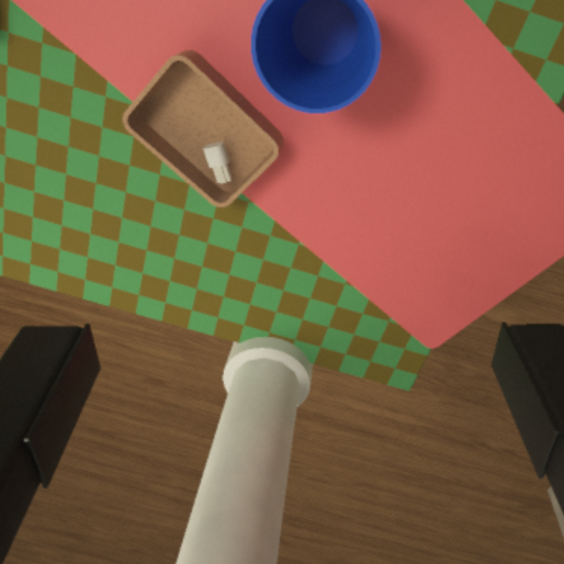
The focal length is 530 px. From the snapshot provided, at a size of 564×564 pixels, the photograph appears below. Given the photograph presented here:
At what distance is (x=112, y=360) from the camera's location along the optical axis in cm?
146.4

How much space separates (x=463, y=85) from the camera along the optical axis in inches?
15.20

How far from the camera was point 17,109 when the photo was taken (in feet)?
1.48

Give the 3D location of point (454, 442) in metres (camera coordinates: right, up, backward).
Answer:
(0.477, -0.437, -1.465)

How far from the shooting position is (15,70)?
17.03 inches

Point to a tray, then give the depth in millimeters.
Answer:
[201, 123], 431 millimeters

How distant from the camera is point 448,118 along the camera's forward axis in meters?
0.40

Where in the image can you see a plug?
(218, 161)

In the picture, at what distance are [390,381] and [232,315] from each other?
18.0cm

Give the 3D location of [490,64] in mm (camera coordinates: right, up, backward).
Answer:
(159, 166, -375)

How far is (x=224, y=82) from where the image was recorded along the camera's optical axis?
404mm

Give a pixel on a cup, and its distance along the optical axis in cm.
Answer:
(315, 44), 38.2 cm

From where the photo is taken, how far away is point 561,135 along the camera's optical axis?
396mm

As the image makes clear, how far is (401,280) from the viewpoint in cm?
49.0
